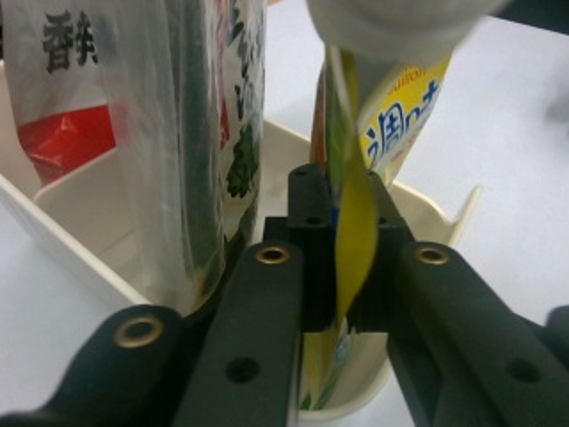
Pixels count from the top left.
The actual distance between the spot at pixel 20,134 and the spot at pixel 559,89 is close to 48.8 centimeters.
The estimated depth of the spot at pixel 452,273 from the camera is 7.1 centimeters.
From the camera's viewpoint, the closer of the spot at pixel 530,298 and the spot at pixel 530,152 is the spot at pixel 530,298.
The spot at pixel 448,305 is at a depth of 6.2 centimeters.
